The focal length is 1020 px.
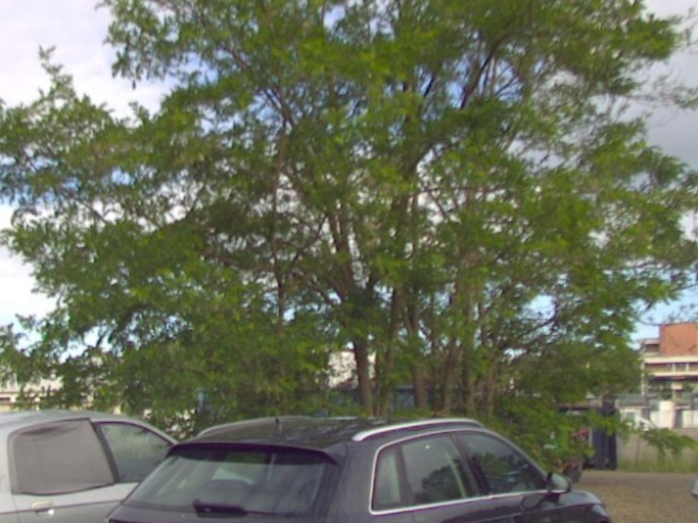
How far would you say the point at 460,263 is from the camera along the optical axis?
1118 centimetres

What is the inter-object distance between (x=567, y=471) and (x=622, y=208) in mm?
6240

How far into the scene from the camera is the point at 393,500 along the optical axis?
4918 millimetres

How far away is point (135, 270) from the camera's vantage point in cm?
998

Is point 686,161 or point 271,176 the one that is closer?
point 271,176

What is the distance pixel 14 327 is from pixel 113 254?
8.08ft

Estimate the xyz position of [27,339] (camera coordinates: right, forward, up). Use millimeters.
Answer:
(-3715, 11372, -843)

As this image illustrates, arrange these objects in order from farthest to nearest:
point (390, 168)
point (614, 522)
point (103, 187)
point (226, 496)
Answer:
point (103, 187) > point (390, 168) > point (614, 522) > point (226, 496)

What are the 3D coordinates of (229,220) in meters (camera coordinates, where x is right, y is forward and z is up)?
(-1.51, 12.74, 0.51)

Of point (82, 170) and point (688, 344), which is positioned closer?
point (82, 170)

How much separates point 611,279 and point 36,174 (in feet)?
21.7

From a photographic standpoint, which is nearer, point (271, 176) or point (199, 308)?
point (199, 308)

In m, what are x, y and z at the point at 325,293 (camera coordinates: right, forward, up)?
(-0.34, 13.18, -0.40)

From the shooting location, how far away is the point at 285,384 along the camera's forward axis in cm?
1138

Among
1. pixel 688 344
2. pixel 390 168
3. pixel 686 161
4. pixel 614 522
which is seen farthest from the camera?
pixel 686 161

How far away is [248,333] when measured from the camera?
981 centimetres

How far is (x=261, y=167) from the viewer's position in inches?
439

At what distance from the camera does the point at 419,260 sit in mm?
11146

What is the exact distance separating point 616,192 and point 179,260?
5148 millimetres

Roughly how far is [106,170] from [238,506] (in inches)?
289

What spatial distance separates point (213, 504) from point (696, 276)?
44.7ft

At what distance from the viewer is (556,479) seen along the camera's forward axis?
6.41 metres

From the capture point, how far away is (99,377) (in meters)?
10.8
